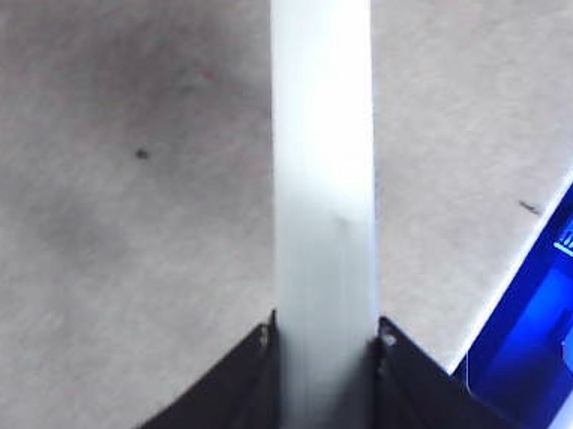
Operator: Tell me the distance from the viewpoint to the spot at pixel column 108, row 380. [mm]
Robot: I'd estimate 285 mm.
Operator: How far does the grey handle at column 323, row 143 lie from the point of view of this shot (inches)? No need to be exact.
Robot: Somewhere near 4 in.
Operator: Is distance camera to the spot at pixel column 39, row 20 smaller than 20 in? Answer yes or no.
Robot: Yes
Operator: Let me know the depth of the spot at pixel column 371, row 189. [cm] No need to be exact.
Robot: Looks like 12 cm.
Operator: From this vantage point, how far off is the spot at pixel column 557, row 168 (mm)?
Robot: 258 mm, roughly.
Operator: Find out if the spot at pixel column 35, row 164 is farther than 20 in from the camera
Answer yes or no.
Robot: No
